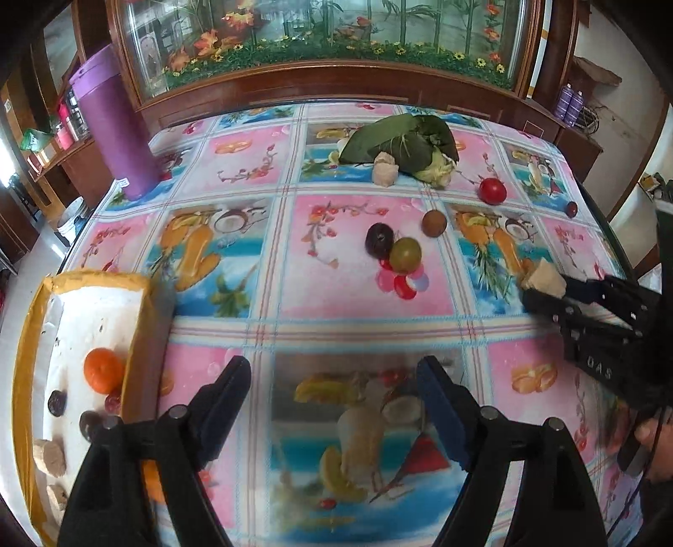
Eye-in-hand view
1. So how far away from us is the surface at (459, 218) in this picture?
22.1 cm
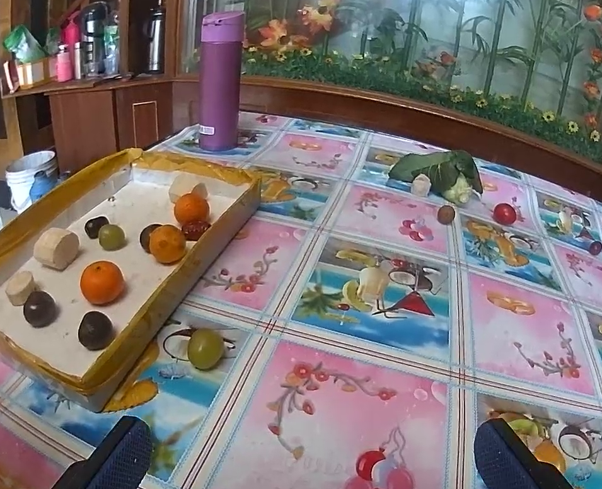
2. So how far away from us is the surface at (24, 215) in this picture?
30.4 cm
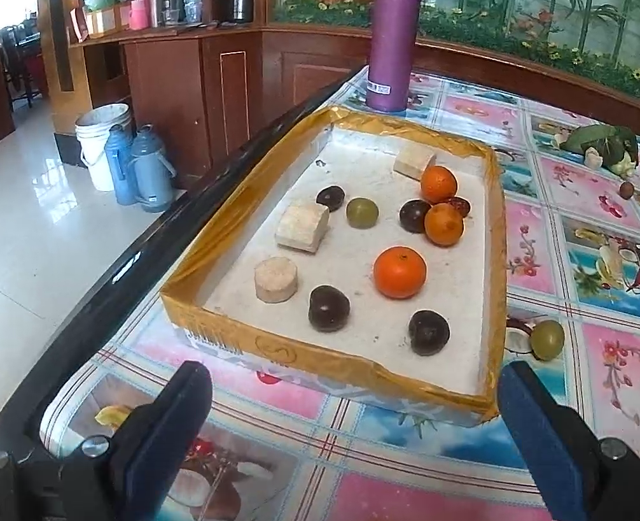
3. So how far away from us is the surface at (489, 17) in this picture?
110.5 cm
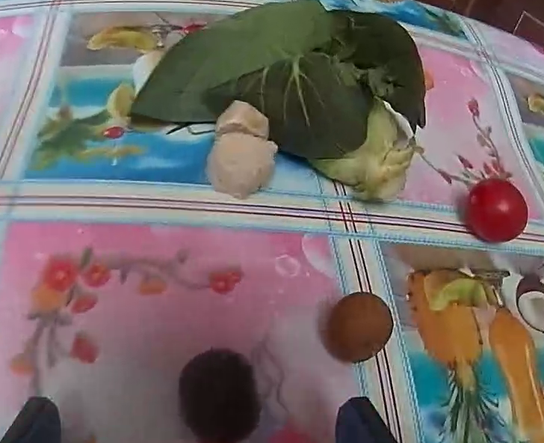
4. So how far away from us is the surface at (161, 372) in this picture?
13.1 cm
